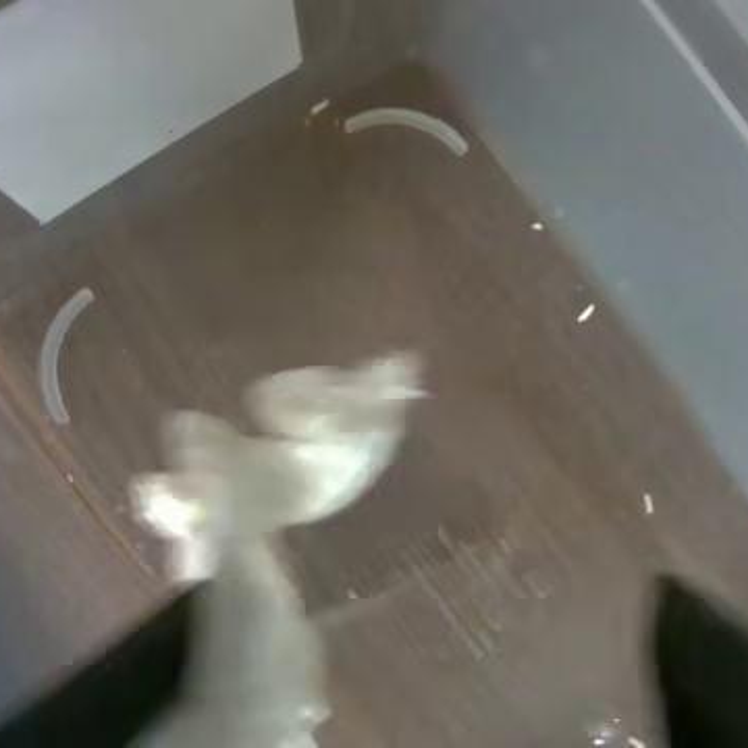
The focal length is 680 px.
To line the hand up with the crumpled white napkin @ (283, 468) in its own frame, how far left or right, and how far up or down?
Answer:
left: 0.045 m, then down: 0.040 m
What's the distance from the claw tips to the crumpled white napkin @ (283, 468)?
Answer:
0.114 m
